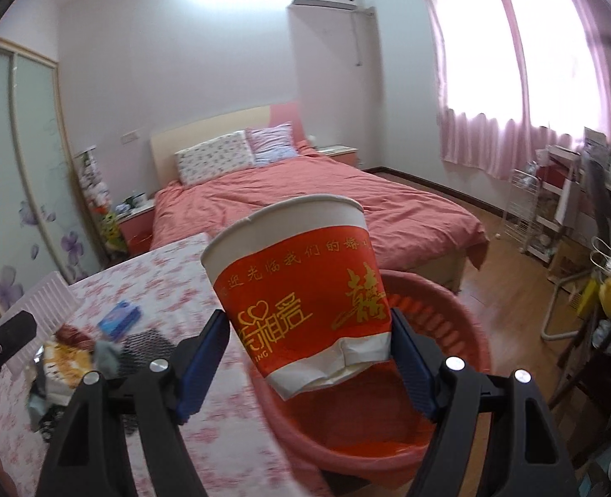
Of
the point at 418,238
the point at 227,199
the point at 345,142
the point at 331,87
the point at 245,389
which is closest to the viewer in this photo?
the point at 245,389

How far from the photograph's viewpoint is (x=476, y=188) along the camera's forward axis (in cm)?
202.9

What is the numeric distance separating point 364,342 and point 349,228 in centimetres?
5.2

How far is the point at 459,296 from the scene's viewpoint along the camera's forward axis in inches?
47.43

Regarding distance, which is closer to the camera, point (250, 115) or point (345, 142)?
point (250, 115)

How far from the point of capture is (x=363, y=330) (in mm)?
102

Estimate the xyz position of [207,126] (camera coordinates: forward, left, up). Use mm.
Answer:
(2060, 902, 1123)

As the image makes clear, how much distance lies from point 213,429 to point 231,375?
0.07 metres

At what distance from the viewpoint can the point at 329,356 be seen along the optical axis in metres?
0.10

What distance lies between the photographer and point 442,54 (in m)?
1.64

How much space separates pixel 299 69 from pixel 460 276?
8.090 ft

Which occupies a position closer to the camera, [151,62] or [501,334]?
[501,334]

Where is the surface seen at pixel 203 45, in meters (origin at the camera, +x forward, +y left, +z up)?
(1.737, 0.983, 1.940)

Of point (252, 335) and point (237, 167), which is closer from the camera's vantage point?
point (252, 335)

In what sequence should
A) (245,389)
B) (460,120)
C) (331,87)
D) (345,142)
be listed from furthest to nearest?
(345,142) → (331,87) → (460,120) → (245,389)

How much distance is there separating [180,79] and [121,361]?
2.52 meters

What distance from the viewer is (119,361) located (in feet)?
0.75

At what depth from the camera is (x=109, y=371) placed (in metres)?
0.21

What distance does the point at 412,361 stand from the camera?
79 millimetres

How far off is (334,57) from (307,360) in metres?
3.14

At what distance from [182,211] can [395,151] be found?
2.52 meters

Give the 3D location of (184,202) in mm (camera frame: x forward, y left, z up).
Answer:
(1681, 873, 332)

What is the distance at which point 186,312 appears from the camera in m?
0.34
